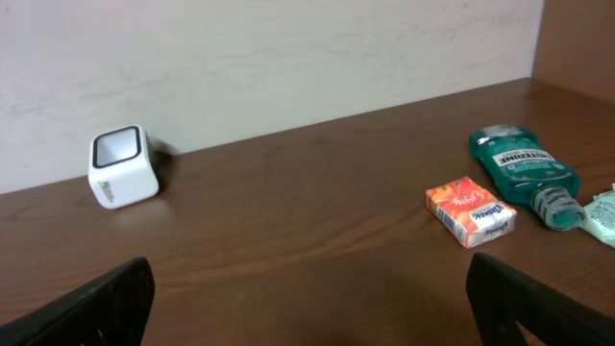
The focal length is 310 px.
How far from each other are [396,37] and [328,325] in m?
0.493

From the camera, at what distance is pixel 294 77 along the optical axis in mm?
555

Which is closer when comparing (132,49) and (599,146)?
(599,146)

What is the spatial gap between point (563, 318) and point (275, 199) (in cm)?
37.1

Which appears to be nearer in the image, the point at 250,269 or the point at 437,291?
the point at 437,291

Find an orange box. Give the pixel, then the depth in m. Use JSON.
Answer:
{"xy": [472, 211], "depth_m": 0.302}

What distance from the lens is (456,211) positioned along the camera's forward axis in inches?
12.13

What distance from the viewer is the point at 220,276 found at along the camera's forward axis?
321 millimetres

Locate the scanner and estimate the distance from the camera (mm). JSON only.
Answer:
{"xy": [122, 167], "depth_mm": 441}

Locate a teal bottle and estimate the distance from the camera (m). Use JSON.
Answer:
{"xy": [528, 173], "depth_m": 0.324}

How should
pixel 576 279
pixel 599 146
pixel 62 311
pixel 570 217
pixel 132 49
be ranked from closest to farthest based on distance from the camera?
pixel 62 311, pixel 576 279, pixel 570 217, pixel 599 146, pixel 132 49

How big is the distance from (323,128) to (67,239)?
433mm

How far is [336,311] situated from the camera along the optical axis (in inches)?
10.40

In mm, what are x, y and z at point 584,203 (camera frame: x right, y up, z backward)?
(288, -33, -318)

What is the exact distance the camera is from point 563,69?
0.552 m

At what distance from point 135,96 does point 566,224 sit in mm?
615

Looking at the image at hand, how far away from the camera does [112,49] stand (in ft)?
1.623

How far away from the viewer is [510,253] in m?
0.284

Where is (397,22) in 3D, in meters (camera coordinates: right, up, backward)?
(0.162, 0.260, -0.541)

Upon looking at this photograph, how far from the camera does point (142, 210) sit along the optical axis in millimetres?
452
